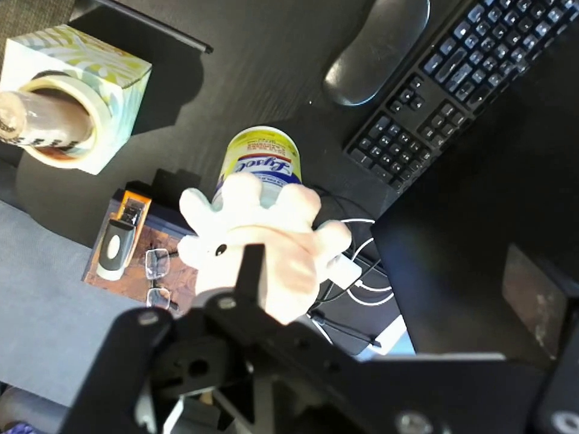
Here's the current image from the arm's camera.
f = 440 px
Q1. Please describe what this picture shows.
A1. The picture shows a dark desk viewed from above, with a pale plush toy, a Lysol container, a keyboard, eyeglasses, cables and a patterned box with a roll of tape, partly blocked by black equipment in the foreground.

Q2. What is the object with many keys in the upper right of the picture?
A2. A black keyboard

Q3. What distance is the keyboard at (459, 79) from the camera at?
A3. The keyboard at (459, 79) appears at a camera distance of 56.5 cm.

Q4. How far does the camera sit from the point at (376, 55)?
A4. The camera is separated from the point at (376, 55) by 53.7 cm.

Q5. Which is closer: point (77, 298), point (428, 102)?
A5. Point (77, 298) and point (428, 102) differ in depth, and the closer of them is point (428, 102).

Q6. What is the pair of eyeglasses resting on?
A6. The eyeglasses are resting on a brown, book-like object.

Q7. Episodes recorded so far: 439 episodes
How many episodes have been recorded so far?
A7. So far, 439 episodes have been recorded.

